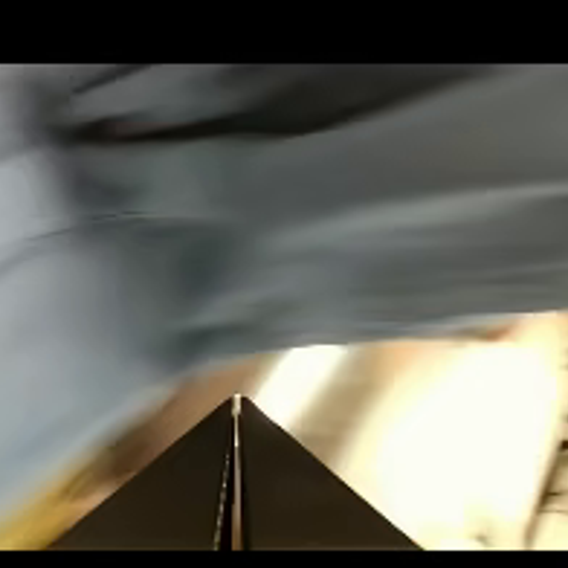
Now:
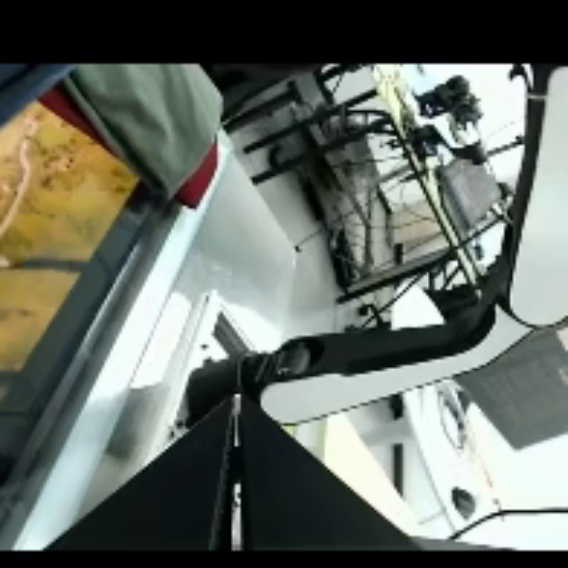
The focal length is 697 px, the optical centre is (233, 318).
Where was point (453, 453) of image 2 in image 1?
out of view
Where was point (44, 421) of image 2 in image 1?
out of view
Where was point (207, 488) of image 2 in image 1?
on the gripper
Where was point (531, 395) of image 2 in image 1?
out of view
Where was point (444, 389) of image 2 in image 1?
out of view
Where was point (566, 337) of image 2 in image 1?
out of view
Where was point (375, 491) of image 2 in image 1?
out of view
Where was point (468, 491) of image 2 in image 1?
out of view
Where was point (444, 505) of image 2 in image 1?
out of view
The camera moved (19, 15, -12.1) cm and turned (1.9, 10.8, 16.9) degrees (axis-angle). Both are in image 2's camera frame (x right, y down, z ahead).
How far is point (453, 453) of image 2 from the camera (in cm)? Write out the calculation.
Match in image 1: out of view, so can't triangulate
Depth by eye ≈ 173.7 cm
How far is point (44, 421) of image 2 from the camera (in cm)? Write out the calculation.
Match in image 1: out of view, so can't triangulate
Depth by eye ≈ 61.9 cm
